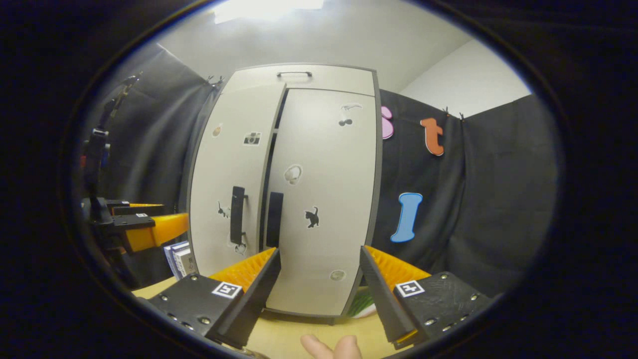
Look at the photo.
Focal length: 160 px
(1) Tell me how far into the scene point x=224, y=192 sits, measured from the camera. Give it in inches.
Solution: 13.0in.
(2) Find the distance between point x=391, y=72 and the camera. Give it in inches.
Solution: 62.2in.
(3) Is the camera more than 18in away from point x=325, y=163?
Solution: No.
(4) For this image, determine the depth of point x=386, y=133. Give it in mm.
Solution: 751mm.
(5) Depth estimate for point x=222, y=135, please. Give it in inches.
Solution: 13.5in.
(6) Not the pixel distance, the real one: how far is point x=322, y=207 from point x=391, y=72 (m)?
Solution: 2.455m.
